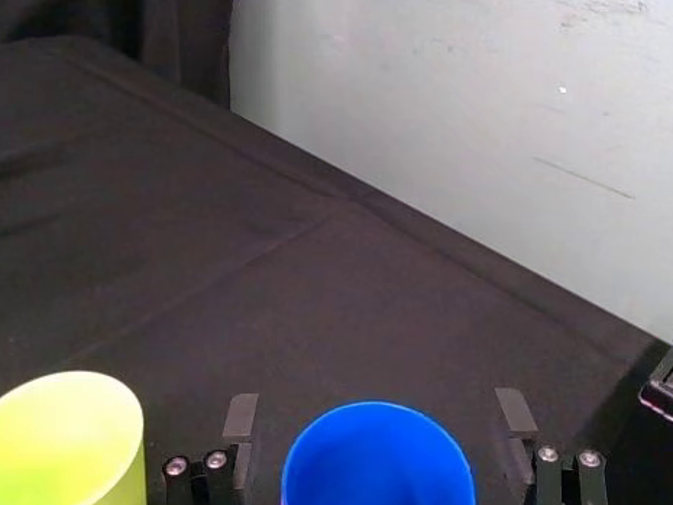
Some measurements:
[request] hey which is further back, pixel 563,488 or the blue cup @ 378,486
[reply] The blue cup @ 378,486 is the more distant one.
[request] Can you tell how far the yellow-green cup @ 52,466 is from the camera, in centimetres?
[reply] That's 24.4 cm.
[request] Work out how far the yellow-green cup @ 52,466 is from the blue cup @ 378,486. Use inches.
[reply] approx 5.4 in
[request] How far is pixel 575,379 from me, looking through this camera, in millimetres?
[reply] Close to 349 mm.
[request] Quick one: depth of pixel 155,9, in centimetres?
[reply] I'd say 85.6 cm.
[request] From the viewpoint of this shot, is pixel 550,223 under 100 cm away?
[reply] yes
